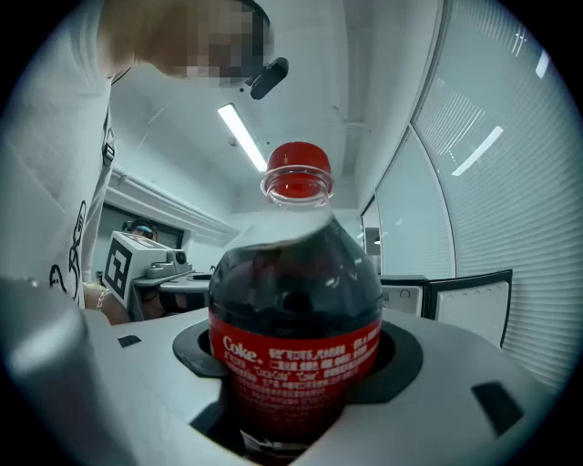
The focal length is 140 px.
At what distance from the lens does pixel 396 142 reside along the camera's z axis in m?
1.000

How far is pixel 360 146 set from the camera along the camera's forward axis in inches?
85.75

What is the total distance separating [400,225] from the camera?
116.2 cm

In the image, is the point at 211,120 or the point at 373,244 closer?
the point at 211,120

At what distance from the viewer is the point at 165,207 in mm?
1774

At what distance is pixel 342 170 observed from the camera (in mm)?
2838

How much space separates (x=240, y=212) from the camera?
3.304 m

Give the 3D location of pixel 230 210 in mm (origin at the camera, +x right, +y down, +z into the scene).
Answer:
(-1552, -541, 3256)

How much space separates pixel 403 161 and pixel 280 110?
5.761 feet

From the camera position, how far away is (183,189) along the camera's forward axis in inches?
79.39

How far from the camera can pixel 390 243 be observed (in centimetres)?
137.8

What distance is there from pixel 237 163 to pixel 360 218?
110.04 inches

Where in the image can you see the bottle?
(296, 336)

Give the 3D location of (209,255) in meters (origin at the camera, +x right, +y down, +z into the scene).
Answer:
(-1.860, 0.518, 2.797)

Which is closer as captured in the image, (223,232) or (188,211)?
(188,211)

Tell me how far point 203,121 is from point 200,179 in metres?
1.118

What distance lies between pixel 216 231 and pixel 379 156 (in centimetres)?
337.5
